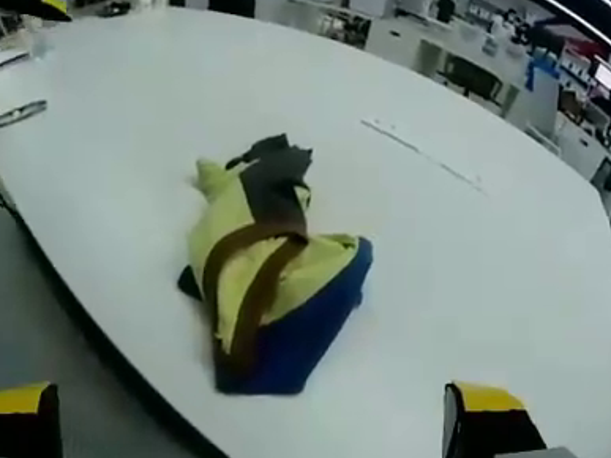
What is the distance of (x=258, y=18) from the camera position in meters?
2.507

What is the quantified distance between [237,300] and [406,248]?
0.232 m

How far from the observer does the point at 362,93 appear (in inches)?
29.50

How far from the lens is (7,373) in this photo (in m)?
0.187

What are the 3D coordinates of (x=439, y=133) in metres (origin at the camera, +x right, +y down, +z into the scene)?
(0.306, -0.212, 0.687)

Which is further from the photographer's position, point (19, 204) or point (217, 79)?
point (217, 79)

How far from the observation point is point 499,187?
58.6 cm

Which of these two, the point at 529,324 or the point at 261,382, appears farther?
the point at 529,324

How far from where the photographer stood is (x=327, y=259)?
0.294m

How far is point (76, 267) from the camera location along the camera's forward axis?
28.3 cm

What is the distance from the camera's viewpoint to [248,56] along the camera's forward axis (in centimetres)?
81.9

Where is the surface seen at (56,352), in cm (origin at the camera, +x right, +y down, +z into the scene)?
(-21.9, 11.2, 22.2)

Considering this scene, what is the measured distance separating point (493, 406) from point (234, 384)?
20.6 cm

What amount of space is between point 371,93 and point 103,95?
611 millimetres

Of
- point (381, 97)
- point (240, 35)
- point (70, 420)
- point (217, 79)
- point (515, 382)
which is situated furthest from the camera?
point (240, 35)

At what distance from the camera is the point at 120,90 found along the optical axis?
57.4 centimetres

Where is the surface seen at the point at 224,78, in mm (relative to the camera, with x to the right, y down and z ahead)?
(-168, -338, 675)

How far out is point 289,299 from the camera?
0.274 m

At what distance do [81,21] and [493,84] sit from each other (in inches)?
129.56

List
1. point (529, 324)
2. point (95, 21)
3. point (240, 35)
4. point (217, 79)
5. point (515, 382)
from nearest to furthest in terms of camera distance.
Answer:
point (515, 382) < point (529, 324) < point (217, 79) < point (240, 35) < point (95, 21)

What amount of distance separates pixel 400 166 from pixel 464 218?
138 millimetres

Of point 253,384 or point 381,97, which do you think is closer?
point 253,384

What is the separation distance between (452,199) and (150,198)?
1.467 feet
